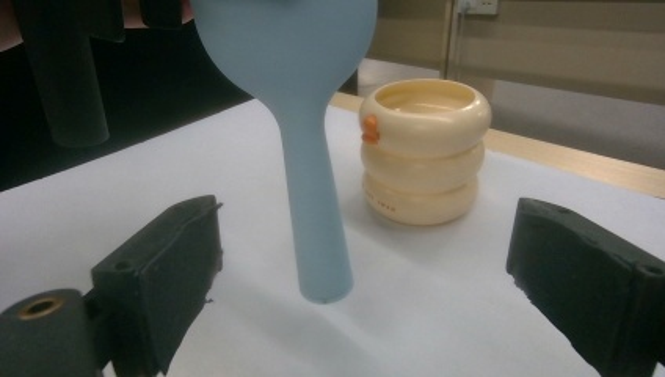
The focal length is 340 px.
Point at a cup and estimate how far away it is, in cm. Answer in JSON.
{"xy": [425, 115], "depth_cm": 23.8}
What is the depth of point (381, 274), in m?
0.253
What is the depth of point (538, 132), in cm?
178.9
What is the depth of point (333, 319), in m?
0.226
